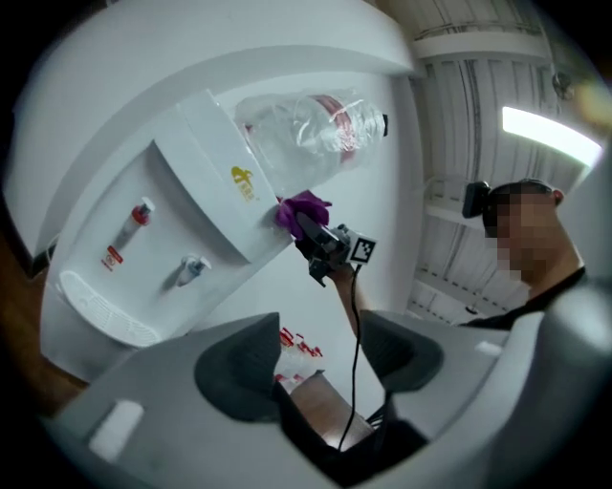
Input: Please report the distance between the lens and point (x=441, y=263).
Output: 89.7 inches
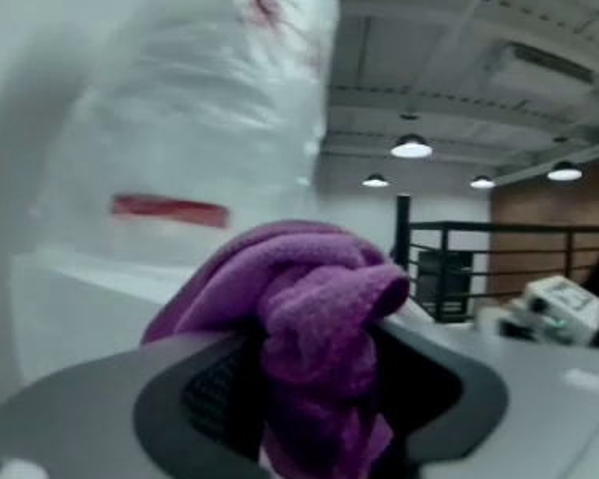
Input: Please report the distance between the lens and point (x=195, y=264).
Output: 7.0 inches
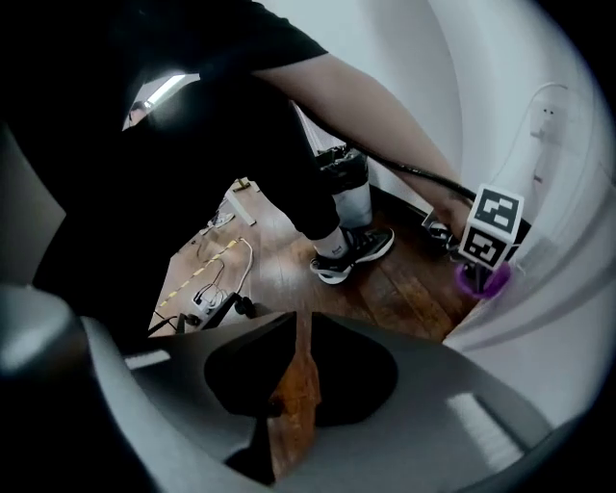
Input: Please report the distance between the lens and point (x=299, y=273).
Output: 22.6 inches
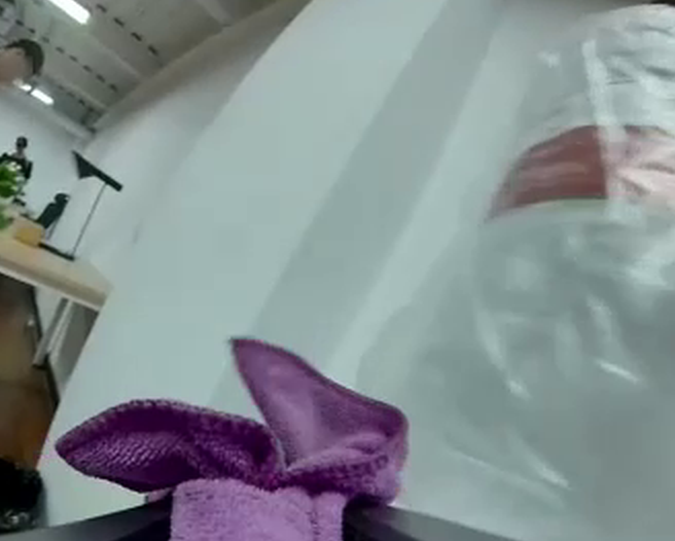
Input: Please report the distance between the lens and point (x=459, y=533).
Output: 2.4 inches
